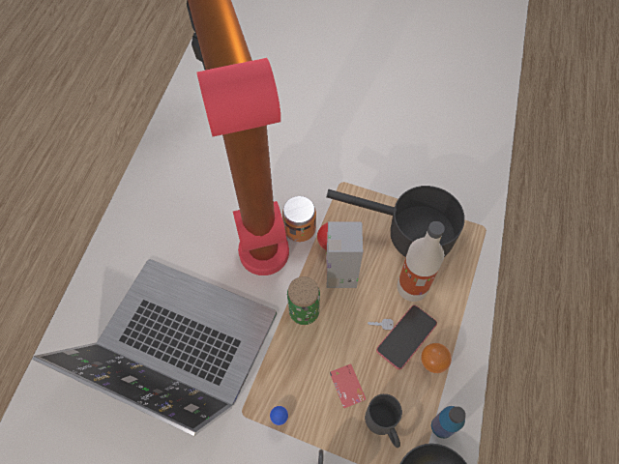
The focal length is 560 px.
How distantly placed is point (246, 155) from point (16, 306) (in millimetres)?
1672

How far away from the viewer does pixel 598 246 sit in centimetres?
225.7

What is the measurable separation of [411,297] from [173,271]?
1.908 ft

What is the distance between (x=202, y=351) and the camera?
127.3cm

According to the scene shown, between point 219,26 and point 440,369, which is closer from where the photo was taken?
point 219,26

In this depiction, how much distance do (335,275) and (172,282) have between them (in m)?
0.400

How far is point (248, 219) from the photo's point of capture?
116.0cm

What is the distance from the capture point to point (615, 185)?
2393 millimetres

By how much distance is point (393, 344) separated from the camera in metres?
1.281

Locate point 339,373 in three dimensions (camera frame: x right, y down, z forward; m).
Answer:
(0.069, 0.320, 1.258)

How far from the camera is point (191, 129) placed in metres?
1.592

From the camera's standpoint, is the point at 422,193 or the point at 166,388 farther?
the point at 422,193

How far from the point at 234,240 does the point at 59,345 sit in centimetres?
48.0

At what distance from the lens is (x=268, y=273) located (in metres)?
1.359

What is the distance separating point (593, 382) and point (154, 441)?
1574 mm

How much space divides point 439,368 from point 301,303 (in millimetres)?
335

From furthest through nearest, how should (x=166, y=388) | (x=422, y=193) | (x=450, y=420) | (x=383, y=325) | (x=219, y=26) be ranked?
(x=422, y=193)
(x=383, y=325)
(x=166, y=388)
(x=450, y=420)
(x=219, y=26)

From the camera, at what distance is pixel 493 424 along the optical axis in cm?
193.3

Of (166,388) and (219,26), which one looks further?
(166,388)

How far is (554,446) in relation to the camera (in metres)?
1.900

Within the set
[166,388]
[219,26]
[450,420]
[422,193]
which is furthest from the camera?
[422,193]

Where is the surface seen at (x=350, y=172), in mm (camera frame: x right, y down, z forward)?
(112, -162, 1517)

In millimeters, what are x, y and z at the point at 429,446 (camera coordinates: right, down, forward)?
(248, 442, 1151)
